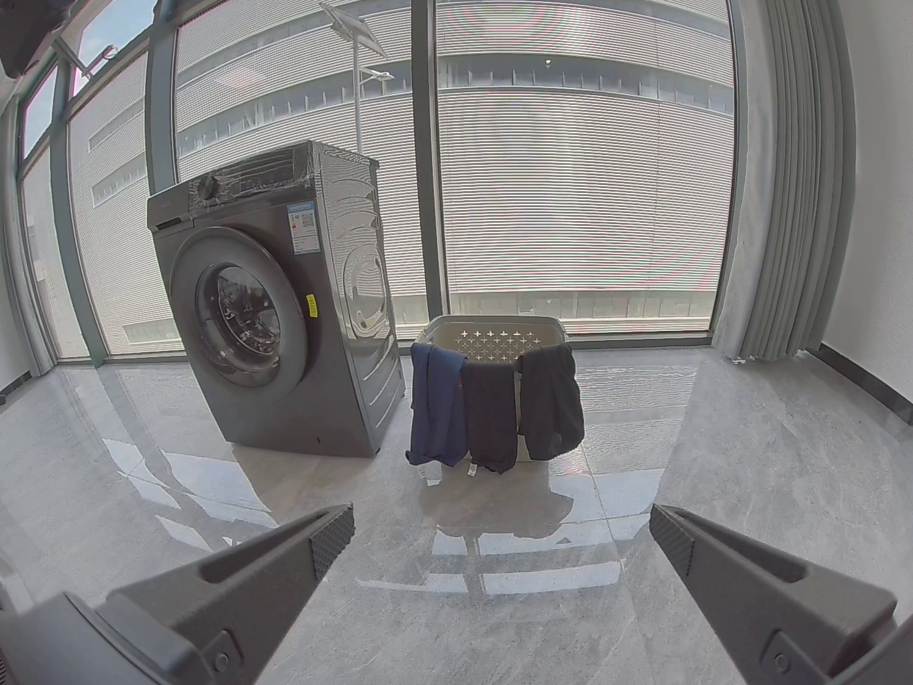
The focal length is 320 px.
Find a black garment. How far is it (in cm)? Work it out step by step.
Location: (490, 413)
Endpoints: (465, 418), (516, 415)
Apparent span = sqrt((516 - 465)^2 + (418 - 415)^2) = 51 px
True span ≈ 12.1 cm
Depth = focal length * true span / apparent span = 320 * 12.1 / 51 = 75.9 cm
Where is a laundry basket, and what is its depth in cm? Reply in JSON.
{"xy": [483, 337], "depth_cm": 95.8}
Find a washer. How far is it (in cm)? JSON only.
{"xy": [271, 243], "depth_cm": 59.6}
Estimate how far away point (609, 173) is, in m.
1.245
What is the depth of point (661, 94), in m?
1.077
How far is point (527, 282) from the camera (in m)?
1.458
